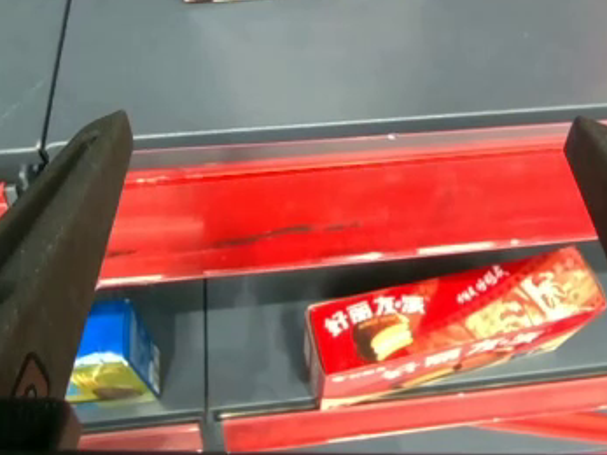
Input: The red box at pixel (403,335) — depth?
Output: 449 mm.
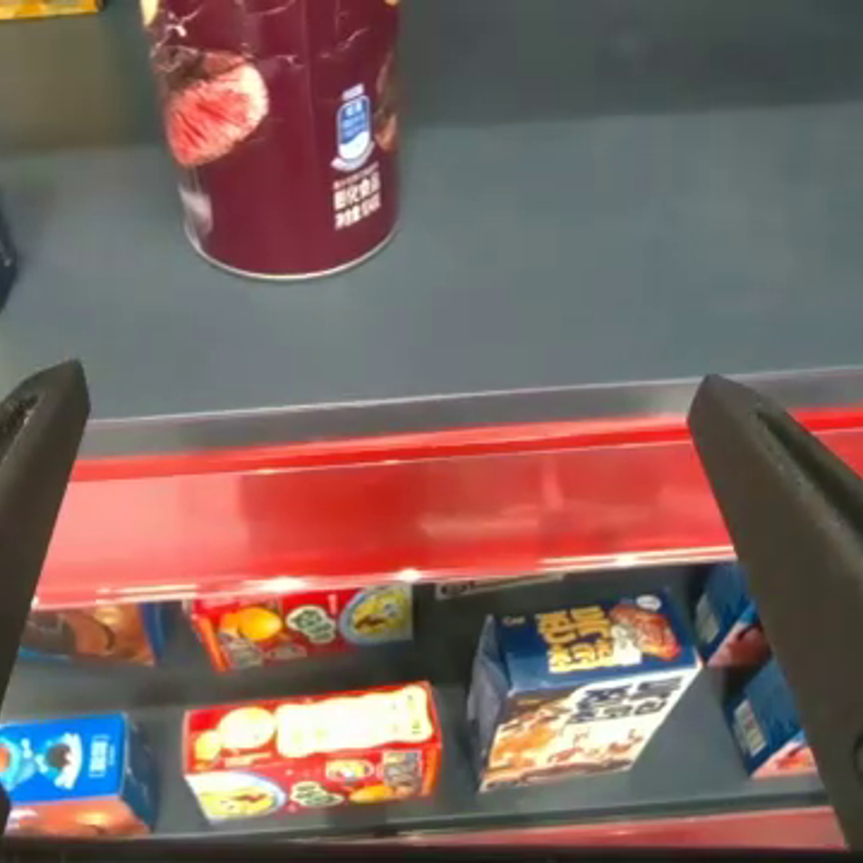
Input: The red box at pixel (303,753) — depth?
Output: 452 mm.
